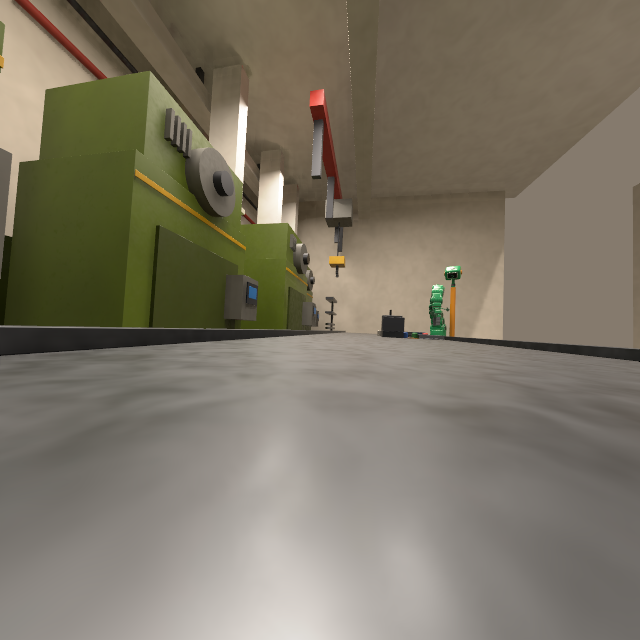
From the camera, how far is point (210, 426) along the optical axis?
0.098 m

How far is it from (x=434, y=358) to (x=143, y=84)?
2437 mm

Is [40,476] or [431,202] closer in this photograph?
[40,476]

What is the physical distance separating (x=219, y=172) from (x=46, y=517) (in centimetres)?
253.9

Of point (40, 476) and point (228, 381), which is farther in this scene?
point (228, 381)

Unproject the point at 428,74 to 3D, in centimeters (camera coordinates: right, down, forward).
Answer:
(182.6, -413.1, 404.9)

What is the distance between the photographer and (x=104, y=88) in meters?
1.659

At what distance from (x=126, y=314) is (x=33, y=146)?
2852mm

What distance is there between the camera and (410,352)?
0.522 meters

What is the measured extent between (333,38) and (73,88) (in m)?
3.750

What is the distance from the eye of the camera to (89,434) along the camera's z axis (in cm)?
8.7

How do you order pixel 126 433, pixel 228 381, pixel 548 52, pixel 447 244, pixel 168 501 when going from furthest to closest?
pixel 447 244 → pixel 548 52 → pixel 228 381 → pixel 126 433 → pixel 168 501

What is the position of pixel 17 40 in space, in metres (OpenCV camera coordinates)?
(-3.060, -2.827, 2.434)

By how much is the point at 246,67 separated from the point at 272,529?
6026mm

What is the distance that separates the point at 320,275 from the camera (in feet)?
26.457

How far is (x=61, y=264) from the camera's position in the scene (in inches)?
61.22

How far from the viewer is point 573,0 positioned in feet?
10.135

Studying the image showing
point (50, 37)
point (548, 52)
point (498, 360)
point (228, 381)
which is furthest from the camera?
point (548, 52)

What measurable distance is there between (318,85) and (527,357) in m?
5.740

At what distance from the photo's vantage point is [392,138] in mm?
5421

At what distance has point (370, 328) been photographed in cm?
768.6

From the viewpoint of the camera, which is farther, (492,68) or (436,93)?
(436,93)

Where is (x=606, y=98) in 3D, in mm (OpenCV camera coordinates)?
(5133, -3968, 4312)
